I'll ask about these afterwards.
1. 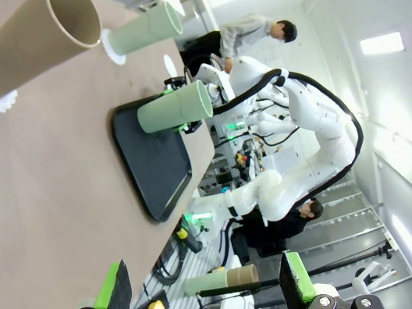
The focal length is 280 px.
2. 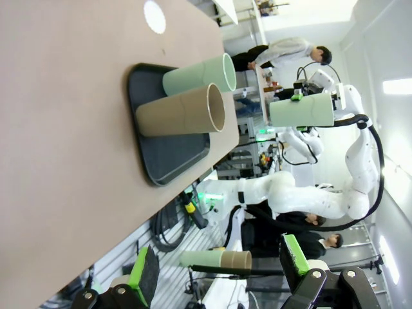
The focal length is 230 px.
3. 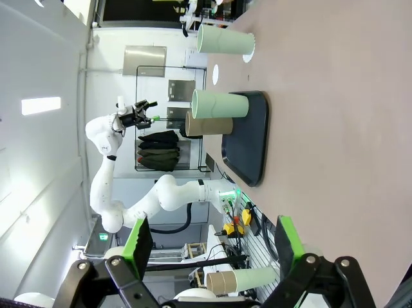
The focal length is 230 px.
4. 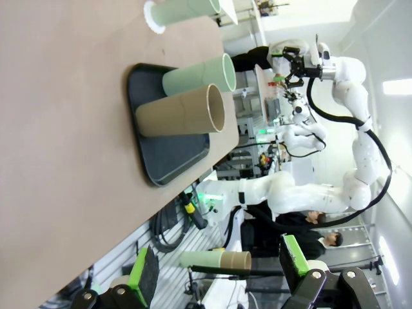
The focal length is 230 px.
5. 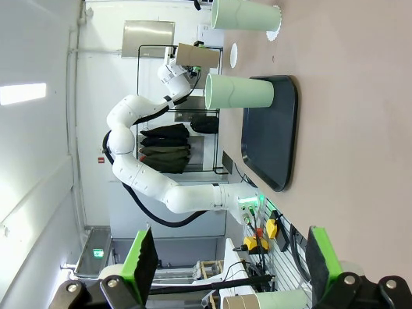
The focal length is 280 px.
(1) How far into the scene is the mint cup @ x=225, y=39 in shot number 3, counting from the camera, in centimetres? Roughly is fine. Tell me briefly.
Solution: Approximately 59 cm.
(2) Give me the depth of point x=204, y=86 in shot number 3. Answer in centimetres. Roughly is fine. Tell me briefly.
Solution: Somewhere near 439 cm.
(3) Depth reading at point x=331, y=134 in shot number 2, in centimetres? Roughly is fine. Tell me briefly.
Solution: That's 424 cm.
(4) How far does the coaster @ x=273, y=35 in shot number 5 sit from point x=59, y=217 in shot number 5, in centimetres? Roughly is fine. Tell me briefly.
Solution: Straight line: 383 cm.
